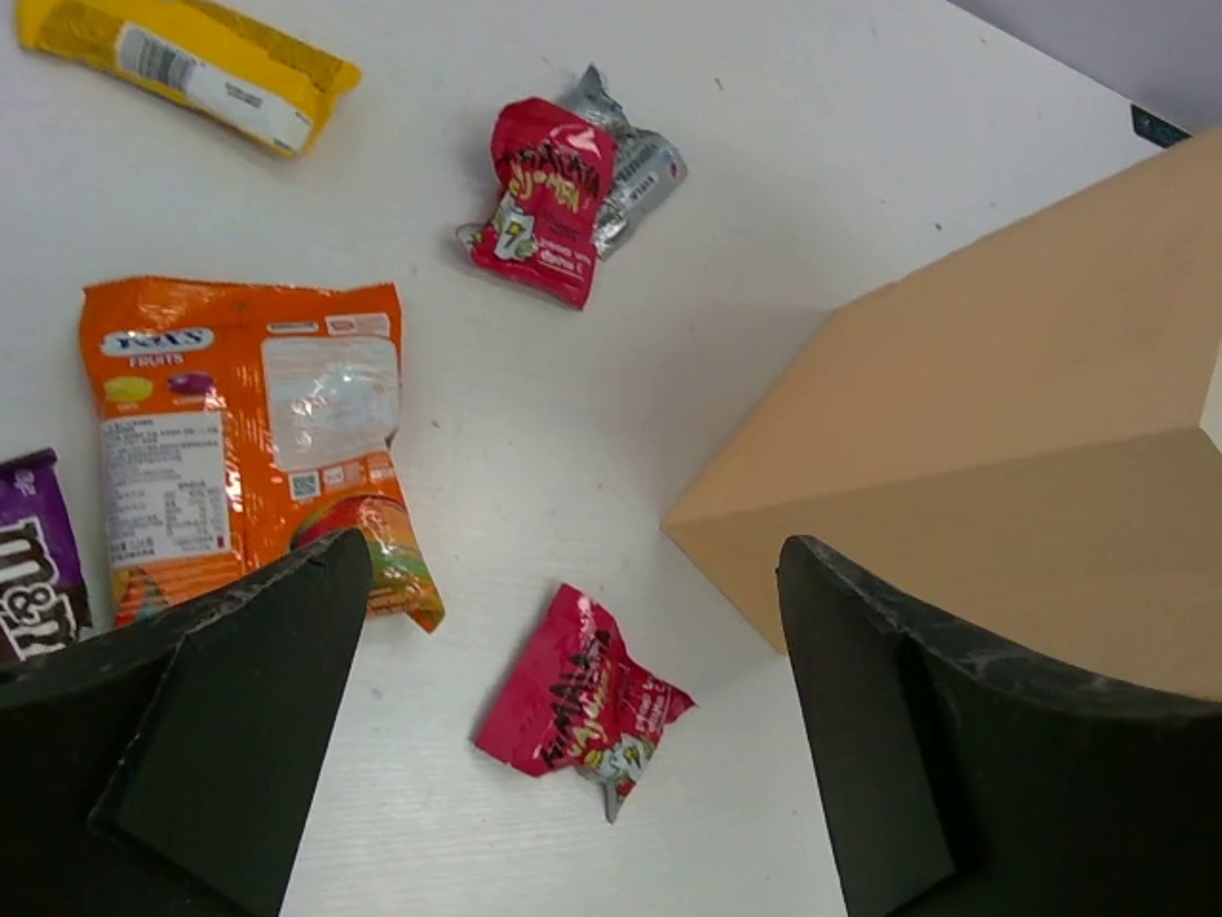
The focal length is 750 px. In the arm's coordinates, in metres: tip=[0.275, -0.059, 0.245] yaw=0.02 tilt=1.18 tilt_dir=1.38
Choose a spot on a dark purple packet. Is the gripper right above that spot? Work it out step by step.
Dark purple packet: pixel (44, 602)
Spot straight below the gripper: (365, 606)
Error right in the image: about -0.121 m
Error up in the image: about -0.004 m
Image right, in the arm's axes = (cos(yaw), sin(yaw)) = (cos(0.02), sin(0.02)) = (1.000, 0.020)
Image up, in the arm's axes = (-sin(yaw), cos(yaw)) = (-0.020, 1.000)
Move = error right * image right + error up * image up = -0.121 * (1.000, 0.020) + (-0.004) * (-0.020, 1.000) = (-0.121, -0.006) m
New position = tip + move = (0.275, -0.059) + (-0.121, -0.006) = (0.154, -0.065) m
Length of the move = sqrt((-0.121)^2 + (-0.006)^2) = 0.121 m
Lined up (within 0.02 m)? 0.121 >= 0.02, so no
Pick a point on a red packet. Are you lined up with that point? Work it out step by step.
Red packet: pixel (554, 161)
Spot straight below the gripper: (365, 606)
Error right in the image: about 0.075 m
Error up in the image: about 0.239 m
Image right, in the arm's axes = (cos(yaw), sin(yaw)) = (cos(0.02), sin(0.02)) = (1.000, 0.020)
Image up, in the arm's axes = (-sin(yaw), cos(yaw)) = (-0.020, 1.000)
Move = error right * image right + error up * image up = 0.075 * (1.000, 0.020) + 0.239 * (-0.020, 1.000) = (0.070, 0.240) m
New position = tip + move = (0.275, -0.059) + (0.070, 0.240) = (0.345, 0.181) m
Length of the move = sqrt(0.070^2 + 0.240^2) = 0.250 m
Lined up (within 0.02 m)? 0.250 >= 0.02, so no
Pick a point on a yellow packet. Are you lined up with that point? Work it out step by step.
Yellow packet: pixel (193, 52)
Spot straight below the gripper: (365, 606)
Error right in the image: about -0.101 m
Error up in the image: about 0.241 m
Image right, in the arm's axes = (cos(yaw), sin(yaw)) = (cos(0.02), sin(0.02)) = (1.000, 0.020)
Image up, in the arm's axes = (-sin(yaw), cos(yaw)) = (-0.020, 1.000)
Move = error right * image right + error up * image up = -0.101 * (1.000, 0.020) + 0.241 * (-0.020, 1.000) = (-0.106, 0.239) m
New position = tip + move = (0.275, -0.059) + (-0.106, 0.239) = (0.169, 0.180) m
Length of the move = sqrt((-0.106)^2 + 0.239^2) = 0.261 m
Lined up (within 0.02 m)? 0.261 >= 0.02, so no
